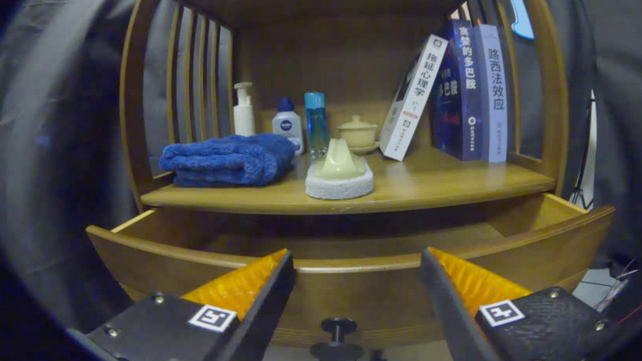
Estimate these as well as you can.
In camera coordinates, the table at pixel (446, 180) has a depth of 276 millimetres.
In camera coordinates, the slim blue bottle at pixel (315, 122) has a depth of 491 millimetres.
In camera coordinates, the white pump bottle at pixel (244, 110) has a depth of 511 millimetres.
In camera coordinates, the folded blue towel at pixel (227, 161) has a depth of 307 millimetres.
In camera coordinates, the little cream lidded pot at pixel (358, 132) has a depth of 459 millimetres.
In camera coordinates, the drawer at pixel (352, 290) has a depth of 156 millimetres.
